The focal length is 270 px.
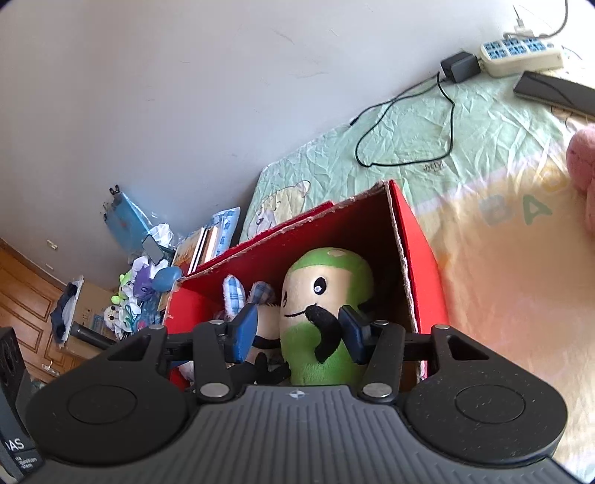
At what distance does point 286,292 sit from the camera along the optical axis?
205 mm

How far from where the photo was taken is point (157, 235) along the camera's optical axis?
79.5 centimetres

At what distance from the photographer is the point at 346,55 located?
427 millimetres

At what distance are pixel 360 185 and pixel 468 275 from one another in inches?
8.70

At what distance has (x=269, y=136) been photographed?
59.5 cm

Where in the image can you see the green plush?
(320, 298)

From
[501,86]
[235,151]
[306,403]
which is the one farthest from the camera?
[235,151]

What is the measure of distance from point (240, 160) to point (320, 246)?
0.486 m

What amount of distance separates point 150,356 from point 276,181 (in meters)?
0.545

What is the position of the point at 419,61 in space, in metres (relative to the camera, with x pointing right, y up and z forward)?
(0.229, 0.340, 0.408)

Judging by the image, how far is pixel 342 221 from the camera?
0.727 ft

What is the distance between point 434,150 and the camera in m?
0.341

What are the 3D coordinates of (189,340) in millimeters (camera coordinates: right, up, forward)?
(-36, -33, 84)

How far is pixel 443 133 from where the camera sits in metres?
0.342

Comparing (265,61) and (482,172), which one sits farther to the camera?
(265,61)

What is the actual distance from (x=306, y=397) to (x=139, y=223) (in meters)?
0.894

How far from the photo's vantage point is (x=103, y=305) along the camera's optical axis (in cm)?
100.9

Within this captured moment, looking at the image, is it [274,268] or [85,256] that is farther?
[85,256]
